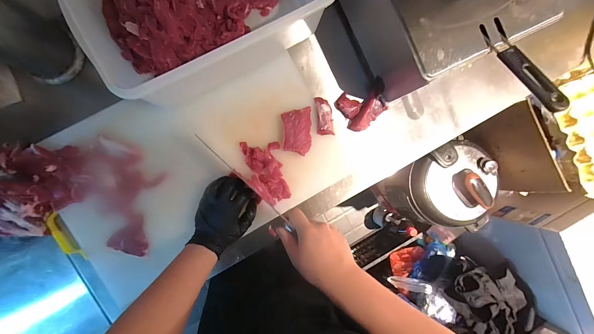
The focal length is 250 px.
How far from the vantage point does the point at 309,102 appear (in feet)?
1.707

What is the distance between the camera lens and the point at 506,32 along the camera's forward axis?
1.317 feet

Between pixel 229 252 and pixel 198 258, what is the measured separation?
0.120m

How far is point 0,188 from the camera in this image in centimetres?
40.9

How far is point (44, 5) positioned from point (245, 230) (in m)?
0.521

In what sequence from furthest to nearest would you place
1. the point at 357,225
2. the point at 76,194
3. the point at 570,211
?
the point at 357,225
the point at 570,211
the point at 76,194

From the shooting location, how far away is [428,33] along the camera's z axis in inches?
15.35

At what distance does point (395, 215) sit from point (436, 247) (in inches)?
8.79

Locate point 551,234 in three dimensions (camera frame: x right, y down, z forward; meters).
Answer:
(0.657, 0.175, 0.649)

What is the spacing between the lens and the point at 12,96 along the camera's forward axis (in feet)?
1.509

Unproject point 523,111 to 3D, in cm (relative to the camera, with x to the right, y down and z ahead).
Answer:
(57.0, -14.0, 63.4)

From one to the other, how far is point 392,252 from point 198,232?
2.945 feet

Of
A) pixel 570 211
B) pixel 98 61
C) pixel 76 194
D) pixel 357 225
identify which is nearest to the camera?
pixel 98 61

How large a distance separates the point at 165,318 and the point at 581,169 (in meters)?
0.943

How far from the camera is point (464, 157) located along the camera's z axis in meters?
0.737

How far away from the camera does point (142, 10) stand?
0.403 m

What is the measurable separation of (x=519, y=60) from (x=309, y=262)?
0.445 metres

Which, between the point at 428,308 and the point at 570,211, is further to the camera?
the point at 428,308

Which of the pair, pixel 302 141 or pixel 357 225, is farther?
pixel 357 225

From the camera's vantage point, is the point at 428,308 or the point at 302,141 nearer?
the point at 302,141

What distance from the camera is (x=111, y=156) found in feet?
1.578

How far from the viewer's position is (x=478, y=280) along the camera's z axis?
77.3cm

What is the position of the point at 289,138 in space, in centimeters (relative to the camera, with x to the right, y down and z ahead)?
(-1.5, -5.6, 50.1)
